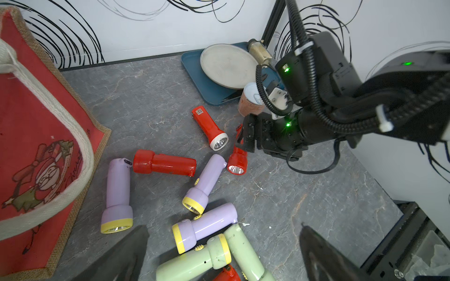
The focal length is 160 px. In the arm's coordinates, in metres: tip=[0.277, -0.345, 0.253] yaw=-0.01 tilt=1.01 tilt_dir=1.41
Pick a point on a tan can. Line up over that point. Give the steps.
Tan can: pixel (250, 100)
Where the gripper would land: (195, 236)
Offset right in the picture ≈ 0.114 m
Offset up in the picture ≈ 0.292 m
Picture right, in the arm's axes = (cos(yaw), sin(yaw)) = (cos(-0.01), sin(-0.01)) = (1.000, -0.010)
Picture up, in the arm's axes = (-sin(yaw), cos(yaw)) = (0.010, 1.000)
Move = offset right · picture right + offset up · picture up = 0.114 · (1.000, -0.010) + 0.292 · (0.010, 1.000) = (0.117, 0.291) m
Goal = tip + move = (0.277, -0.345) + (0.117, 0.291) = (0.394, -0.054) m
Length of the move = √(0.117² + 0.291²) = 0.314 m
Already lined up (within 0.02 m)? 0.314 ≥ 0.02, so no
